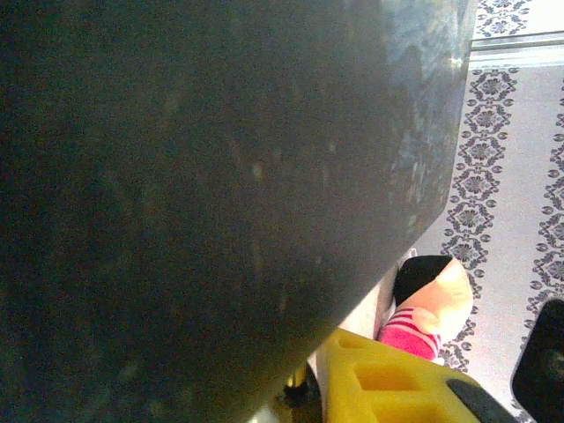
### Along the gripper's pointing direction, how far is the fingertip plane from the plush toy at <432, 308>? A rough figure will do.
About 25 centimetres, forward only.

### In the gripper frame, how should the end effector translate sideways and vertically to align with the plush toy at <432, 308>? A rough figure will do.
It's 18 centimetres right and 21 centimetres down in the gripper's frame.

